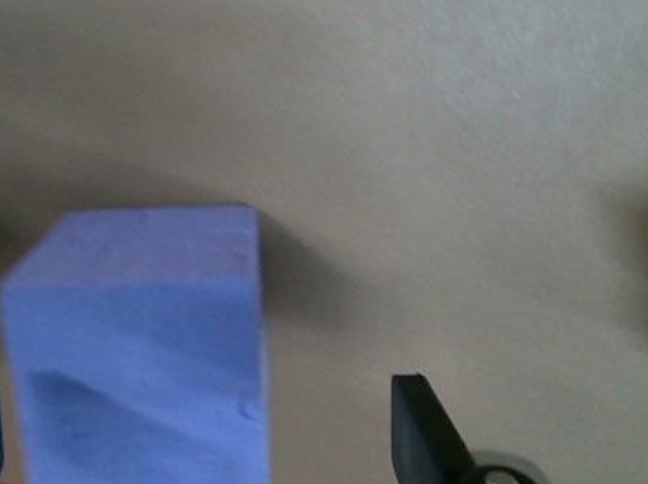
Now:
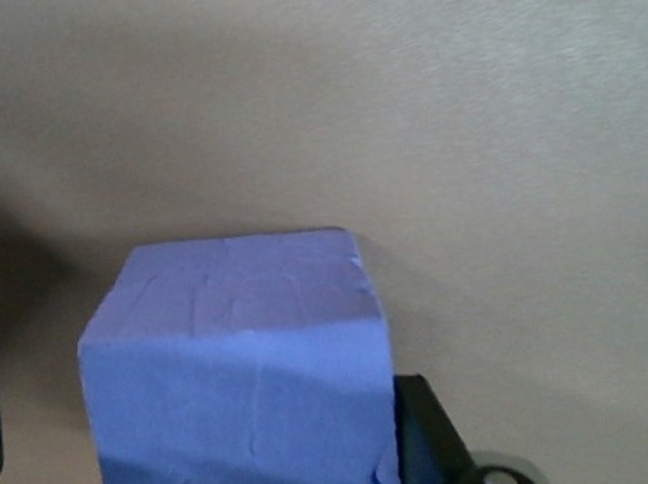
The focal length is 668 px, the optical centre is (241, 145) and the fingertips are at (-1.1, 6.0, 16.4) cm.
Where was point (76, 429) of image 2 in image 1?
out of view
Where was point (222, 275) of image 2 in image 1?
[132, 239]
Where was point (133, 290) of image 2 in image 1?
[53, 248]
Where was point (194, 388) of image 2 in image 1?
[94, 329]
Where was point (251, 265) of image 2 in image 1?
[159, 232]
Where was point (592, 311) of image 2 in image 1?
[440, 304]
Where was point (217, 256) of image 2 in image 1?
[133, 224]
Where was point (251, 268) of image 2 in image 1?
[158, 234]
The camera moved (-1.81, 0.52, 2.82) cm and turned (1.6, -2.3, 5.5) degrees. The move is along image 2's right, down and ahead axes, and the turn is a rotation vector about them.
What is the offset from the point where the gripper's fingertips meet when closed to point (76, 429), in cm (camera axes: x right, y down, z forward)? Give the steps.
Same point in image 1: out of view, so can't triangulate
Depth ≈ 19.3 cm
Right of the camera = (x − centre x) × depth / focal length = (76 − 241) × 19.3 / 668 = -4.8 cm
Down from the camera = (y − centre y) × depth / focal length = (429 − 145) × 19.3 / 668 = 8.2 cm
From the fingertips = (right, down, depth) − fingertips = (-4.8, 8.2, 19.3) − (-1.1, 6.0, 16.4) = (-3.7, 2.2, 2.9) cm
Between the fingers? no
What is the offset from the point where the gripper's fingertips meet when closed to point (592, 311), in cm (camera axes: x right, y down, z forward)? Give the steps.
Same point in image 1: (440, 304)
Lens distortion: small
Corrected for the turn = (440, 304) rotated by (-1.6, 2.3, -5.5) degrees = (487, 305)
Disparity in x = 487 − 592 = -105 px
Pixels from centre = 487 − 241 = 246 px
Depth = (focal length × move right − pixels from centre × move ahead) / disparity = (668 × (-1.81) − 246 × 2.82) / (-105) = (-1209.08 − 693.72) / (-105) = -1902.8 / (-105) = 18.1 cm
Right of the camera = (x − centre x) × depth / focal length = (592 − 241) × 18.1 / 668 = 9.5 cm
Down from the camera = (y − centre y) × depth / focal length = (311 − 145) × 18.1 / 668 = 4.5 cm
From the fingertips = (right, down, depth) − fingertips = (9.5, 4.5, 18.1) − (-1.1, 6.0, 16.4) = (10.6, -1.5, 1.7) cm
Between the fingers? no
